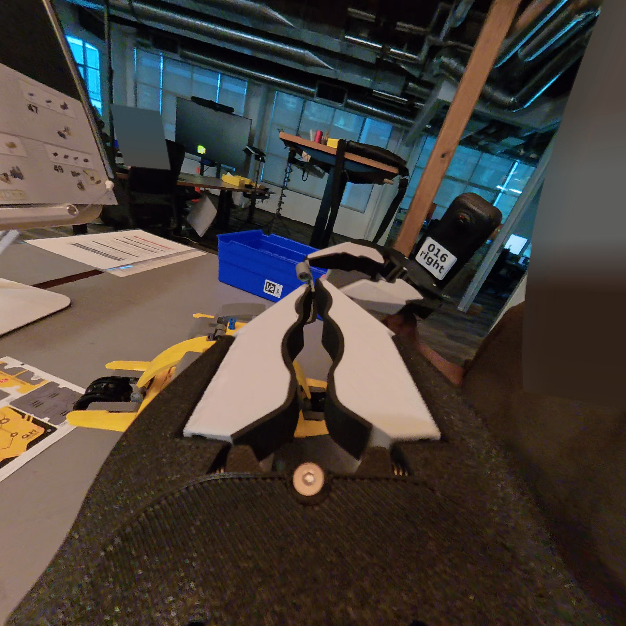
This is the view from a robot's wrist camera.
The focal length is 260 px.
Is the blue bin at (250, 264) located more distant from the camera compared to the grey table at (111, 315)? yes
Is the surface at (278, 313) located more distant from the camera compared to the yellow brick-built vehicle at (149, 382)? no
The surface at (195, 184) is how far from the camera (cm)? 271.6 centimetres
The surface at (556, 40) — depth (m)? 2.413 metres
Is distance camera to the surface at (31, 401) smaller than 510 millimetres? yes
